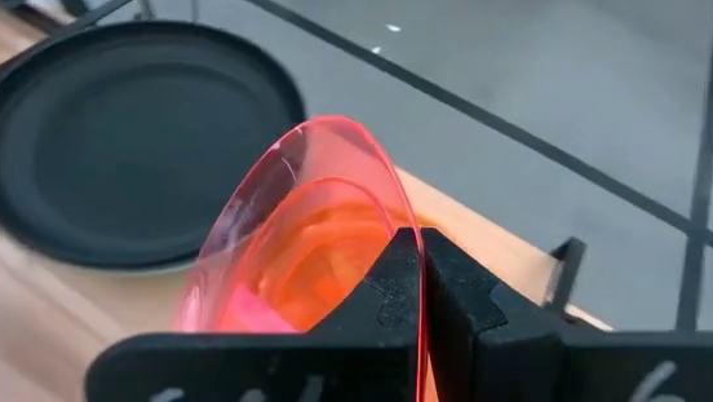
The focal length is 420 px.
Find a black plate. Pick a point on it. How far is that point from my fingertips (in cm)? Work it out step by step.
Where the fingertips would meet: pixel (422, 244), depth ≈ 10.9 cm
Black plate: pixel (128, 123), depth ≈ 29.7 cm
Forward = object depth - fingertip depth = 29.7 - 10.9 = 18.8 cm
Right of the fingertips ≈ -19.1 cm
Down from the fingertips ≈ -5.3 cm
Distance = √(forward² + right² + down²) = √(18.8² + (-19.1)² + (-5.3)²) = 27.3 cm
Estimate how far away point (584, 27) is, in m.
2.24
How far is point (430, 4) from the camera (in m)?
2.10
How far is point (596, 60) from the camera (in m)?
2.12
